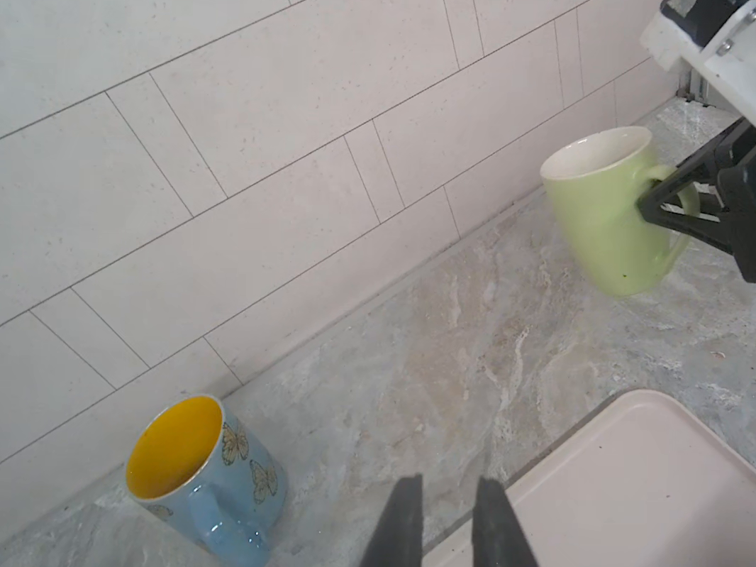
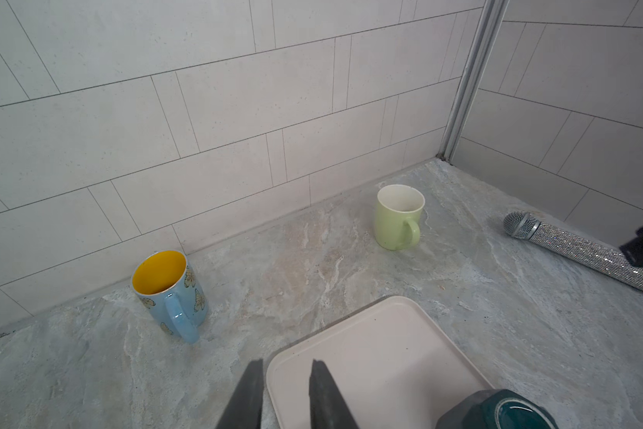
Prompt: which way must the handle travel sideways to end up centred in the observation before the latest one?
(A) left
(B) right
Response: B

